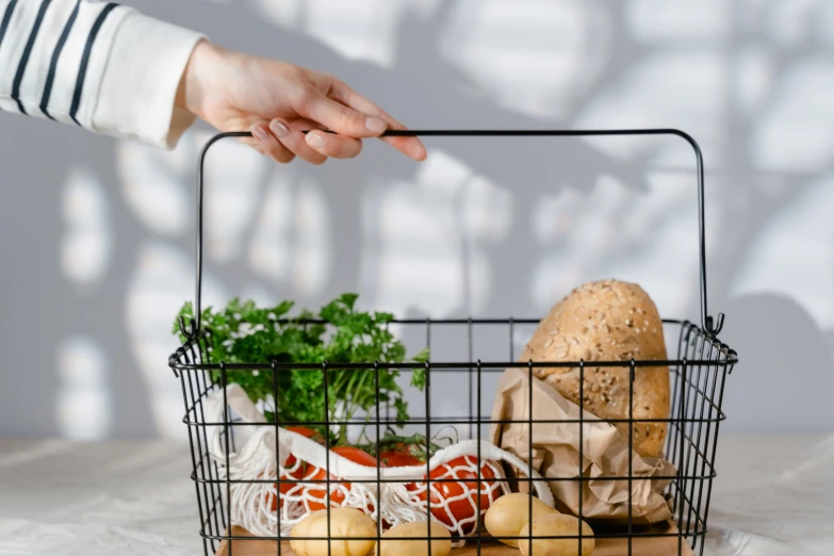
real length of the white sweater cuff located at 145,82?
0.080 m.
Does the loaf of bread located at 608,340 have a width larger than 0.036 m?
Yes.
